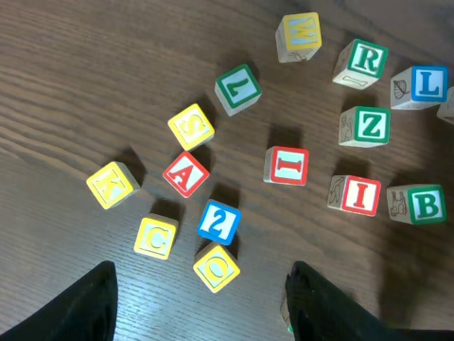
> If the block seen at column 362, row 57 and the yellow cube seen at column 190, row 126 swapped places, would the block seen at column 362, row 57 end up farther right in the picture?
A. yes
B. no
B
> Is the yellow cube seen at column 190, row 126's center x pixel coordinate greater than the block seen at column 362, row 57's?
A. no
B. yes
A
